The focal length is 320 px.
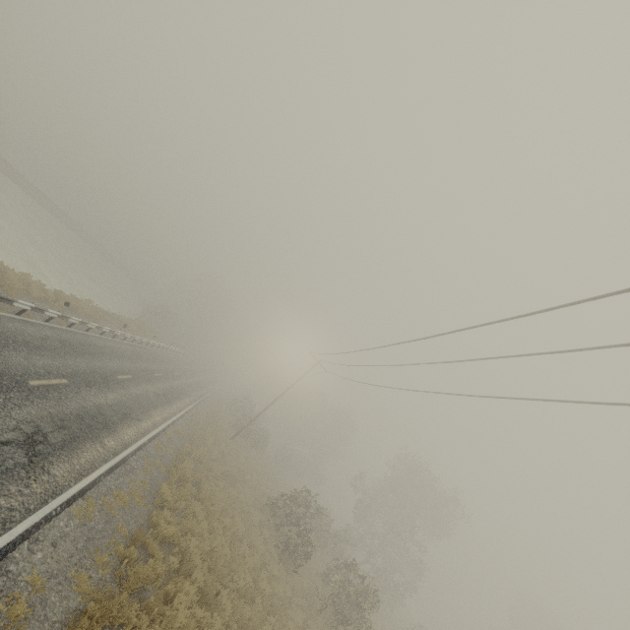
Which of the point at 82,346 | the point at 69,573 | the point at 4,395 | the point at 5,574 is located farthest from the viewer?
the point at 82,346

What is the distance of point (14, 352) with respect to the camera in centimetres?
1073

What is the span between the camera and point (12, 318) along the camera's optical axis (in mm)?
12641

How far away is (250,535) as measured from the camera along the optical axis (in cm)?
1648

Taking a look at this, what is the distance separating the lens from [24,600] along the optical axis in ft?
18.4

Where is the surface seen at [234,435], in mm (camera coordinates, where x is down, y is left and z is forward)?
(11999, 7983, 31344)

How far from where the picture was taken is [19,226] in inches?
1098

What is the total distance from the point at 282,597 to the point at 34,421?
13.0 metres

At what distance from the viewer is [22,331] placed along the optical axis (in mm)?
12422

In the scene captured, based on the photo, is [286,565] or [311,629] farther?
[286,565]

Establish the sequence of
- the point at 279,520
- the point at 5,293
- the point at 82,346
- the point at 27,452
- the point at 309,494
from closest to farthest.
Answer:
1. the point at 27,452
2. the point at 5,293
3. the point at 82,346
4. the point at 279,520
5. the point at 309,494

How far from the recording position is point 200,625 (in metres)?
9.01

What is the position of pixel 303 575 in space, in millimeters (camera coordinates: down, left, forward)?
(15408, 670, 18641)

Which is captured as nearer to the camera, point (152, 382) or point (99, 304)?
point (152, 382)

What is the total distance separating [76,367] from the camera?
13.9 m

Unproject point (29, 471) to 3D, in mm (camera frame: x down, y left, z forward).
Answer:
(3781, 6929, 7633)

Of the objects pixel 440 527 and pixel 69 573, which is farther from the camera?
pixel 440 527
